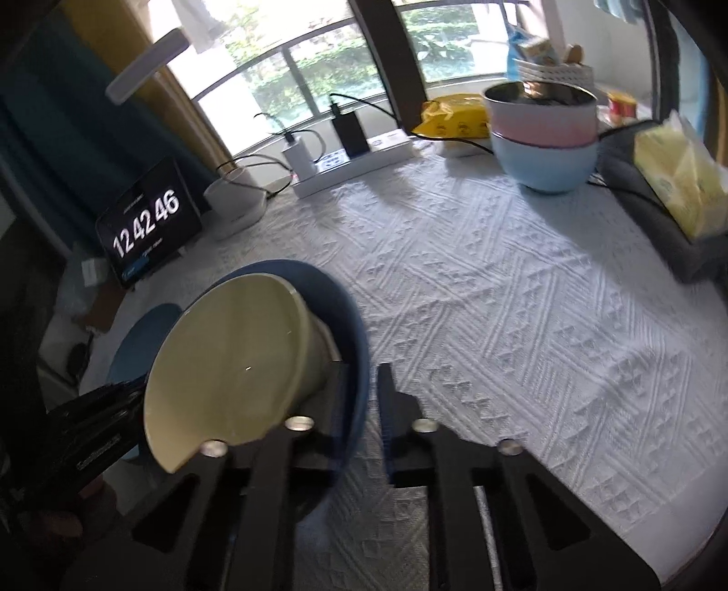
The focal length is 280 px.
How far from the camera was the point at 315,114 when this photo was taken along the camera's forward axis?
1628 millimetres

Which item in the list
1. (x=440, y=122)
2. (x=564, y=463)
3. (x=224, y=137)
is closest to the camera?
(x=564, y=463)

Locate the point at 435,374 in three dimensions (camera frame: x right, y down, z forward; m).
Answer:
(0.049, 0.051, 0.175)

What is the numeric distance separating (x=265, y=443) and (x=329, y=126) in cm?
196.0

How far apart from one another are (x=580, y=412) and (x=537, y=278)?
0.11 meters

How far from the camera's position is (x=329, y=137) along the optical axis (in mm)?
1658

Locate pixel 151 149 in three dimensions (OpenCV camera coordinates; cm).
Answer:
(-38.5, -27.2, 35.6)

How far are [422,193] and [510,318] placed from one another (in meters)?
0.19

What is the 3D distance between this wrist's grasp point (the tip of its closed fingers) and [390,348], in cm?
7.3

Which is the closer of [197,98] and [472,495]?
[472,495]

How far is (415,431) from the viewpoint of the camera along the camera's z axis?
75 mm

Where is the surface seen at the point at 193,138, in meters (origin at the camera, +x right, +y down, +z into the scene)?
(-0.291, -0.277, 0.366)

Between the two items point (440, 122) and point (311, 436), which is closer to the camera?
point (311, 436)

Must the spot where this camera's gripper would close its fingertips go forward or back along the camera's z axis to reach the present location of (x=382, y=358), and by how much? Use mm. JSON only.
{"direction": "forward", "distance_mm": 67}

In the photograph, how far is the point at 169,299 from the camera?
367 mm

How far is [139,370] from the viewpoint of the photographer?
0.27 meters

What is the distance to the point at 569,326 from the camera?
152 mm

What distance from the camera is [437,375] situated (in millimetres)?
175

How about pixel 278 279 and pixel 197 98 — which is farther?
pixel 197 98

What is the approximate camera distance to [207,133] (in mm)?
383

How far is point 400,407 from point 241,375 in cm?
11.9

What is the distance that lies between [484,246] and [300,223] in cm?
23.0

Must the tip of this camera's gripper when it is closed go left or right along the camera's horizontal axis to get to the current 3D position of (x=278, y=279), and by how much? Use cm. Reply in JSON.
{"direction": "left", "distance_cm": 4.5}

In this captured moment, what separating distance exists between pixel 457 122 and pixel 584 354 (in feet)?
0.98

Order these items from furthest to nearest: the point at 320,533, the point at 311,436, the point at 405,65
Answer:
the point at 405,65 → the point at 320,533 → the point at 311,436

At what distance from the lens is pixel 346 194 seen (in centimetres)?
35.4

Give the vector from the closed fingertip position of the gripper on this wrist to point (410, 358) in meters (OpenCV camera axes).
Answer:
(0.034, 0.006, 0.059)
